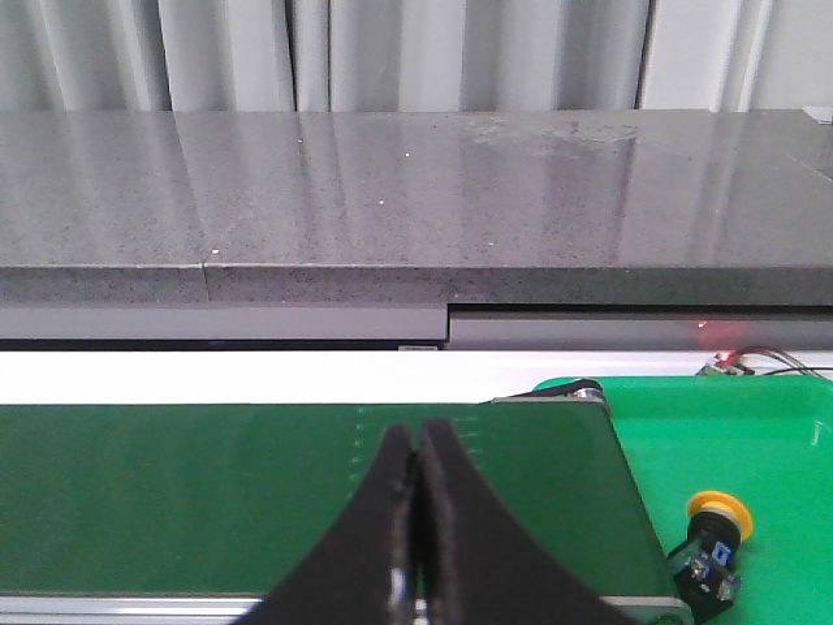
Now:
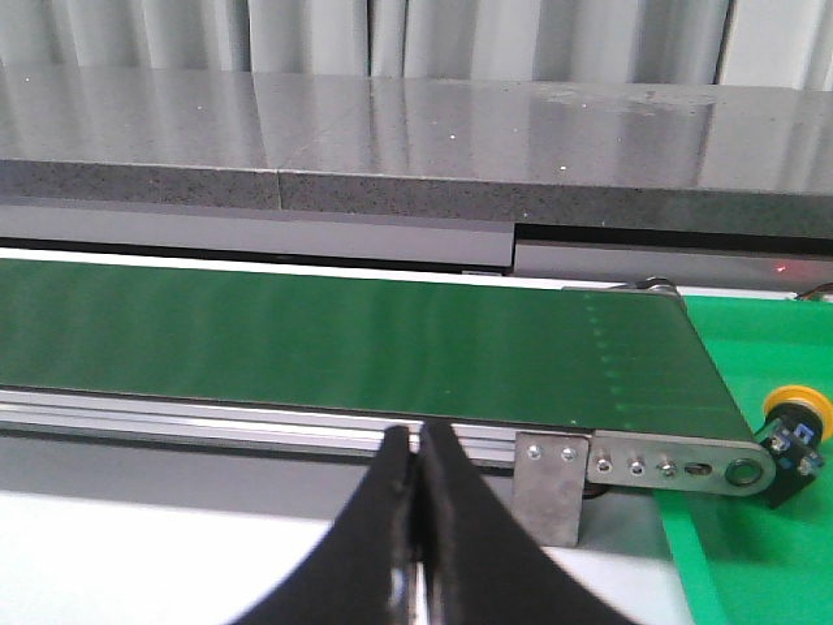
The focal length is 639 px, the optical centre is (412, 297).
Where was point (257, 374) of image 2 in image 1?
[188, 550]
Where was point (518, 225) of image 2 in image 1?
[450, 305]
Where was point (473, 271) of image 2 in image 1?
[409, 346]
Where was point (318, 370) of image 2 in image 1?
[251, 539]
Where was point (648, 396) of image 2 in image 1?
[576, 543]
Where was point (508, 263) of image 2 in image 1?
[443, 336]
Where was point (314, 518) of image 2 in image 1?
out of view
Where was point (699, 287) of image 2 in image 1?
[627, 352]
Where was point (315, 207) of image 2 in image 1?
[245, 298]
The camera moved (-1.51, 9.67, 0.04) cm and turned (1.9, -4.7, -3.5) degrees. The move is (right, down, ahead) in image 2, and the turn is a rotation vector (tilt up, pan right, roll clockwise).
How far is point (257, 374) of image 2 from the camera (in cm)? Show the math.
In image 1: (188, 550)
Lens distortion: small
Without the rotation = (188, 550) rotated by (-1.9, 4.7, 3.5) degrees = (227, 555)
Shift in y = 555 − 374 = 181 px
Pixels from centre = 555 − 297 = 258 px
Depth = (focal length × move down − pixels from centre × move ahead) / shift = (639 × 9.67 − 258 × 0.04) / 181 = (6179.13 − 10.32) / 181 = 6168.81 / 181 = 34.1 cm
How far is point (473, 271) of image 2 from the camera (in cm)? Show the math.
In image 1: (409, 346)
Lens distortion: small
Without the rotation = (409, 346) rotated by (-1.9, 4.7, 3.5) degrees = (458, 369)
Shift in y = 369 − 271 = 98 px
Pixels from centre = 369 − 297 = 72 px
Depth = (focal length × move down − pixels from centre × move ahead) / shift = (639 × 9.67 − 72 × 0.04) / 98 = (6179.13 − 2.88) / 98 = 6176.25 / 98 = 63.0 cm
